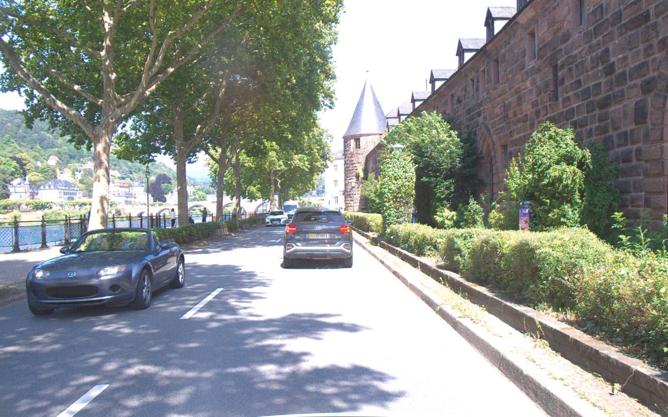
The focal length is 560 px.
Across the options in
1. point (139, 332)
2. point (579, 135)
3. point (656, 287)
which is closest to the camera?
point (656, 287)

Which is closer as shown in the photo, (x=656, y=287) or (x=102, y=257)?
(x=656, y=287)

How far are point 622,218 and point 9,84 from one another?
3036 cm

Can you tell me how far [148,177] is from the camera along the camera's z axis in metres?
32.1

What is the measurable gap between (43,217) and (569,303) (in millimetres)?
23063

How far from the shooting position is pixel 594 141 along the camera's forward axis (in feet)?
51.4

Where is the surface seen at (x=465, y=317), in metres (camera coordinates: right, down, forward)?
(1.59, 1.36, 7.11)

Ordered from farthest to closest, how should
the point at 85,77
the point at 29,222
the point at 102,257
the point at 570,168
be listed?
the point at 85,77 > the point at 29,222 > the point at 570,168 > the point at 102,257

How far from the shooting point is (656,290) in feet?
14.5

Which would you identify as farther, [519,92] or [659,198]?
[519,92]

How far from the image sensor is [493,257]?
847cm

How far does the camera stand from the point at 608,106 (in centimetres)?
1689

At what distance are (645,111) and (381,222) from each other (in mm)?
10885

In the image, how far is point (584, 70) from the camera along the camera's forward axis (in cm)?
1831

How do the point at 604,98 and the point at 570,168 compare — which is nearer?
the point at 570,168

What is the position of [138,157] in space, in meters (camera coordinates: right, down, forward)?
(-17.25, -3.87, 48.19)

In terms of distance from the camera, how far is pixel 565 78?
1950 cm

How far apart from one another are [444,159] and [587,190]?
13.8 metres

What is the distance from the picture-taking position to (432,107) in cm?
4025

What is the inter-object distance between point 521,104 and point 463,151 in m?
5.18

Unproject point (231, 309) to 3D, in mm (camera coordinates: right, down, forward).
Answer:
(-1608, 1482, 8329)

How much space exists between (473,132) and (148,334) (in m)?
26.1

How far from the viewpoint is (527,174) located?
17.9m
